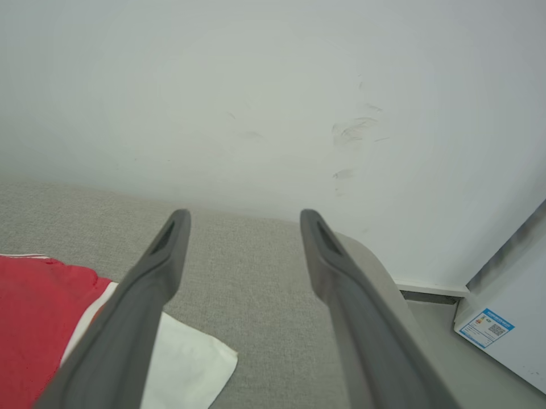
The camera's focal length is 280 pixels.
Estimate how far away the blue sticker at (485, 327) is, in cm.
68.6
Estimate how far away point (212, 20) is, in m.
0.44
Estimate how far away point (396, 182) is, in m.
0.60
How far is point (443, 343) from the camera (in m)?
0.72
